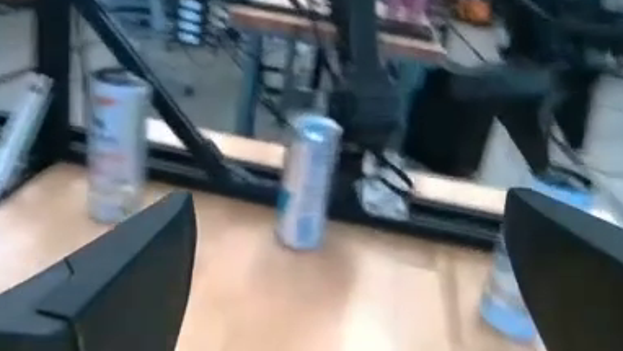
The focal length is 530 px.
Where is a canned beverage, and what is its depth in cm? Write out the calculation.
Pixel: (313, 149)
Edges: (296, 249), (318, 115)
Size in pixels = √((318 − 296)² + (249 − 115)²) = 136 px
True size ≈ 14.3 cm
Depth = focal length × true size / size in pixels = 530 × 14.3 / 136 = 55.7 cm
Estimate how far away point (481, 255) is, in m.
0.603
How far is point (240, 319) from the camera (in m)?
0.452
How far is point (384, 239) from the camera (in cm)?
60.5
